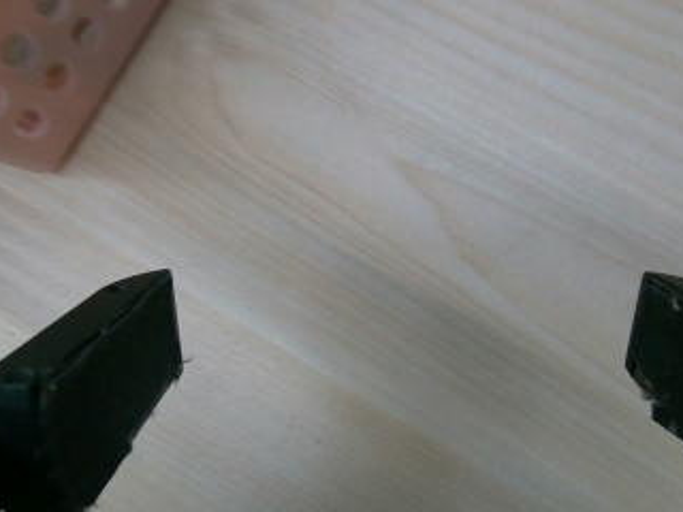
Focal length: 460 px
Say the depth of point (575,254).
Maybe 14.0 cm.
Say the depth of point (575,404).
Maybe 13.6 cm.
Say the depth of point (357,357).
Maybe 14.3 cm.
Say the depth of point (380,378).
Maybe 14.2 cm.
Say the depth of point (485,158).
Maybe 14.4 cm.
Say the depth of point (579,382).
Maybe 13.7 cm.
